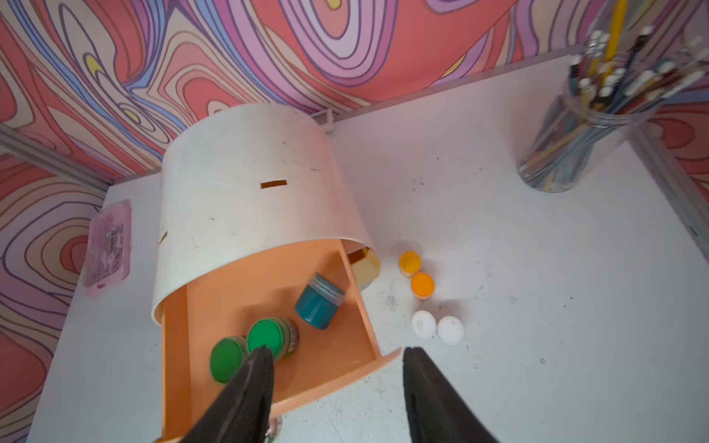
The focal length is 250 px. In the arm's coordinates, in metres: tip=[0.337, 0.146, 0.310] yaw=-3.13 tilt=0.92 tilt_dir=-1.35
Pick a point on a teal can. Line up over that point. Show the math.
Teal can: pixel (321, 299)
Spot straight below the gripper: (377, 354)
Gap right in the picture ≈ -0.053 m
Gap up in the picture ≈ 0.040 m
Picture right, in the arm's axes = (cos(yaw), sin(yaw)) = (cos(-3.13), sin(-3.13)) = (-1.000, -0.012)
Picture up, in the arm's axes = (-sin(yaw), cos(yaw)) = (0.012, -1.000)
Move = gap right × picture right + gap up × picture up = -0.053 × (-1.000, -0.012) + 0.040 × (0.012, -1.000) = (0.053, -0.039) m
Goal = tip + move = (0.337, 0.146) + (0.053, -0.039) = (0.390, 0.107) m
Length of the move = √(0.053² + (-0.039)²) = 0.066 m
Lined up to begin with (within 0.02 m)? 0.066 ≥ 0.02, so no
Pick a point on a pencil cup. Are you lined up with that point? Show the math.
Pencil cup: pixel (579, 134)
Spot straight below the gripper: (377, 354)
Gap right in the picture ≈ 0.229 m
Gap up in the picture ≈ 0.210 m
Picture right, in the arm's axes = (cos(yaw), sin(yaw)) = (cos(-3.13), sin(-3.13)) = (-1.000, -0.012)
Picture up, in the arm's axes = (-sin(yaw), cos(yaw)) = (0.012, -1.000)
Move = gap right × picture right + gap up × picture up = 0.229 × (-1.000, -0.012) + 0.210 × (0.012, -1.000) = (-0.226, -0.213) m
Goal = tip + move = (0.337, 0.146) + (-0.226, -0.213) = (0.111, -0.067) m
Length of the move = √((-0.226)² + (-0.213)²) = 0.311 m
Lined up (within 0.02 m)? 0.311 ≥ 0.02, so no
